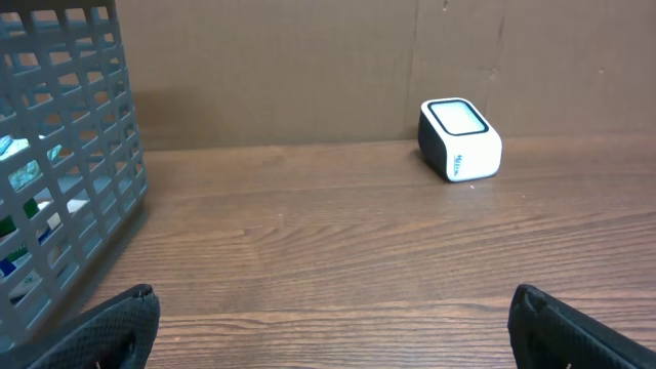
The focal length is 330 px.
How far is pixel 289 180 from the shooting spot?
503mm

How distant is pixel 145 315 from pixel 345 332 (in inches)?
8.59

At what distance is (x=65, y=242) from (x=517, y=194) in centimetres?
50.9

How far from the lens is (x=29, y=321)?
0.762 ft

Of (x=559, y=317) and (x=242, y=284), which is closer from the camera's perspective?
(x=559, y=317)

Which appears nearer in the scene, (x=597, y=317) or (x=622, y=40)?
(x=597, y=317)

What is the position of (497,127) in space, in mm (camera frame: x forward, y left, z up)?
(628, -319, 109)

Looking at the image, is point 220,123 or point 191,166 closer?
point 191,166

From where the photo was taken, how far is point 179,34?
21.21 inches

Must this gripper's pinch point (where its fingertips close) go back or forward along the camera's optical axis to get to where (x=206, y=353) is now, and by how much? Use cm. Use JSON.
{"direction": "forward", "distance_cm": 16.8}

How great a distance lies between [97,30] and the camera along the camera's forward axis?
29.8 centimetres

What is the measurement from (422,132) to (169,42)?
438mm

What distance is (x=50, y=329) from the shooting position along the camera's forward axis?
0.259 metres

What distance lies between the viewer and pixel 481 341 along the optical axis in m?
0.266

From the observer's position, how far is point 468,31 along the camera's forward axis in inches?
21.37

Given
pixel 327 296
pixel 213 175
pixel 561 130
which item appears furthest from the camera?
pixel 561 130

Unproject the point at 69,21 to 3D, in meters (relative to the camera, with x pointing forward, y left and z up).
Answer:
(0.273, 0.215, 0.136)

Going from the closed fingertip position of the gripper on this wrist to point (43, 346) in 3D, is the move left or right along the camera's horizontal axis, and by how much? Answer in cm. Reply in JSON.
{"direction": "left", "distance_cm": 5.1}

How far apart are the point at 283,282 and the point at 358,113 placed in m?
0.375

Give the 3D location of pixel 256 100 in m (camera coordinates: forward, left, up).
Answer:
(0.595, 0.129, 0.151)

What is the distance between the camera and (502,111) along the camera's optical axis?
612 millimetres

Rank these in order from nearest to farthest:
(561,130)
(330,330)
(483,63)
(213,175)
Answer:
(330,330) → (213,175) → (483,63) → (561,130)

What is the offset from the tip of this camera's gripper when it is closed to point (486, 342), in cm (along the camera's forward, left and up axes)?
(17.0, -12.7, -9.3)

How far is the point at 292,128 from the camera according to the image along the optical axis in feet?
2.039

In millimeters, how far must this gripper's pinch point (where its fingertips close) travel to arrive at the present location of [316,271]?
249

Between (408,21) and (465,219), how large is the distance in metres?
0.335

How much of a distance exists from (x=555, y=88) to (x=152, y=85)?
0.715 m
